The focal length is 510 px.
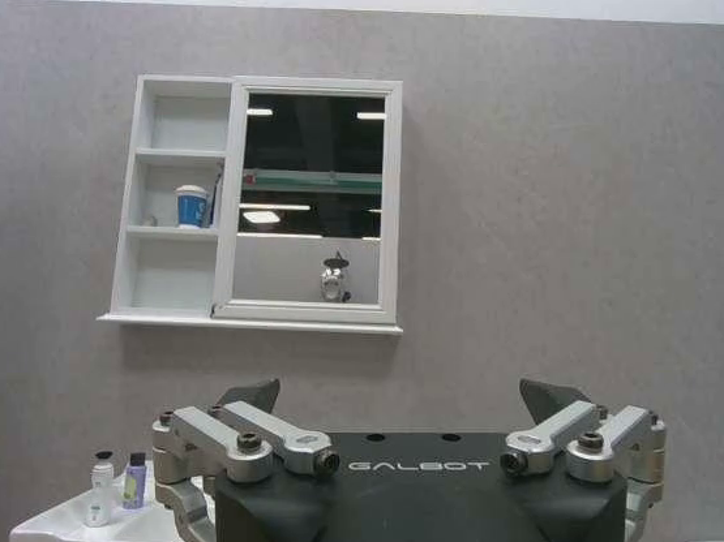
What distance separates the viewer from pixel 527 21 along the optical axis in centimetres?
144.0

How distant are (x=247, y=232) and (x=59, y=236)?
0.55 metres

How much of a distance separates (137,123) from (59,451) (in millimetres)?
885

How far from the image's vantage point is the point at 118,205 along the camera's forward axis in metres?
1.43

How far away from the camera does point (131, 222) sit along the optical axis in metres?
1.35

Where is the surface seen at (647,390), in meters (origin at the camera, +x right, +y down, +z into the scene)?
(0.741, 0.310, 1.292)

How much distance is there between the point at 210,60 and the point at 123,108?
284 mm

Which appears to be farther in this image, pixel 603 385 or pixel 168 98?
pixel 168 98

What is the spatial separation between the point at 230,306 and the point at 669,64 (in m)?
1.38

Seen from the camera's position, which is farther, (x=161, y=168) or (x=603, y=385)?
(x=161, y=168)

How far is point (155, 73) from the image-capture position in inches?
58.06

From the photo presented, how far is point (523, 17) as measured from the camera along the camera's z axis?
1.44 m

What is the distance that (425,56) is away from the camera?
1.44 metres

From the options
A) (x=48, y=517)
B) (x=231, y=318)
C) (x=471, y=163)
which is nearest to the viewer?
(x=48, y=517)

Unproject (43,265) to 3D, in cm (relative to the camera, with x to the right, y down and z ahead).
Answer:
(-86.9, -1.6, 140.9)

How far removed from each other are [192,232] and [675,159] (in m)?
1.31

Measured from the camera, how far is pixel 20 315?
138.9cm

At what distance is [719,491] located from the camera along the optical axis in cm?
125.7

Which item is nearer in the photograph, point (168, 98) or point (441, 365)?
point (441, 365)

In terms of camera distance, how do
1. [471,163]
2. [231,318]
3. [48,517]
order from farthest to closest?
1. [471,163]
2. [231,318]
3. [48,517]

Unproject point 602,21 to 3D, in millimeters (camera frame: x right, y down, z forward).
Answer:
(688, -717, 1431)

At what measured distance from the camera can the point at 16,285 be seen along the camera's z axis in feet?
4.60

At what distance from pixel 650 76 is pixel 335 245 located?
100.6cm
